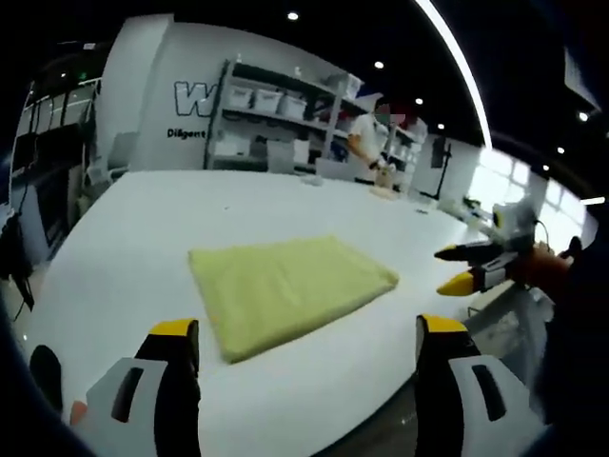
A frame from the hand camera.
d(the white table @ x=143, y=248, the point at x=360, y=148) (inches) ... 70
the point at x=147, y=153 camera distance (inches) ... 71
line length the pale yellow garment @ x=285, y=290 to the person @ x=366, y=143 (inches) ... 68
